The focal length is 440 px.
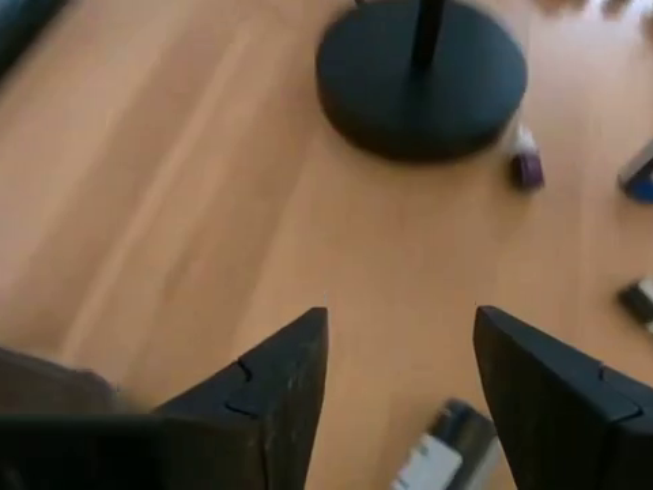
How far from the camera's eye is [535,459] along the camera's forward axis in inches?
2.91

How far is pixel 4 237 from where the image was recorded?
0.286m

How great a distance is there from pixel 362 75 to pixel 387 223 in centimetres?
10.6

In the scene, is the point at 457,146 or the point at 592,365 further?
the point at 457,146

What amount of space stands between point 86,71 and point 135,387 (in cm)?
24.7

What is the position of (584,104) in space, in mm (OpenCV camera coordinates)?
(197, -108, 326)

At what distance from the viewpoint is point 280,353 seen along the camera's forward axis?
0.079 metres

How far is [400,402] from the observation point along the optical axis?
0.238 meters

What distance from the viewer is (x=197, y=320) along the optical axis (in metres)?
0.261

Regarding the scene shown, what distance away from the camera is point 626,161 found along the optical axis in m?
0.303

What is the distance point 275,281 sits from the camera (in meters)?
0.270

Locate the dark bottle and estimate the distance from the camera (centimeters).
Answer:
(448, 447), 19.7 centimeters

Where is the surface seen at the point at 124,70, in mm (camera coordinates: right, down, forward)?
(-155, -134, 347)

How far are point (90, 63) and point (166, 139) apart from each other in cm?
10.2

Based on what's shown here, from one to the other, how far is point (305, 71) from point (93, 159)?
166 millimetres

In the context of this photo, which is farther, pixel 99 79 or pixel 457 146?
pixel 99 79

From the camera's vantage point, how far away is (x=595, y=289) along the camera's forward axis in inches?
10.35

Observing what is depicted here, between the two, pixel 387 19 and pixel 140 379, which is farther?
pixel 387 19
